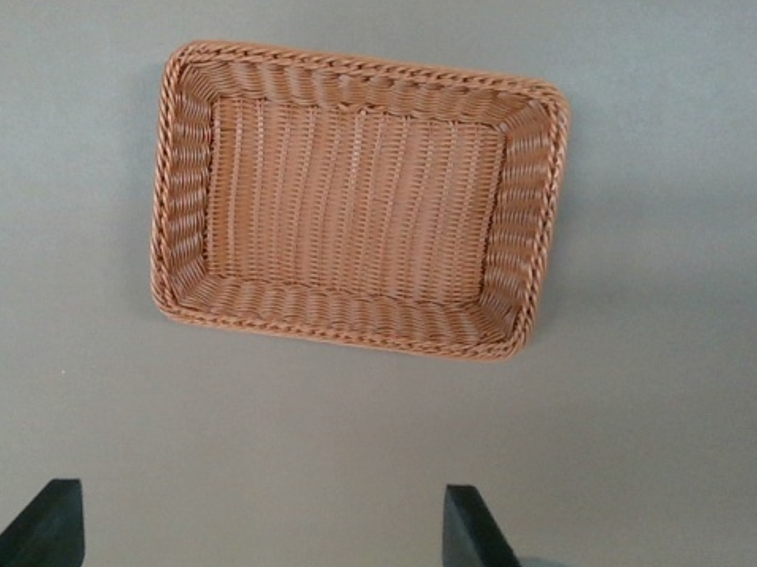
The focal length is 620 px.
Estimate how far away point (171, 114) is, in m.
0.520
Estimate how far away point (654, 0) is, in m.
0.542
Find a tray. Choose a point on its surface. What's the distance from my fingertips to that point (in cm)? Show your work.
Where the fingertips would meet: at (264, 519), depth: about 16.4 cm
Tray: at (349, 200), depth: about 58.7 cm
Ahead = object depth - fingertip depth = 58.7 - 16.4 = 42.3 cm
Right of the fingertips: about 5.5 cm
Down from the fingertips: about -14.5 cm
Total distance = sqrt(ahead^2 + right^2 + down^2) = sqrt(42.3^2 + 5.5^2 + (-14.5)^2) = 45.1 cm
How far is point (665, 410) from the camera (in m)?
0.619
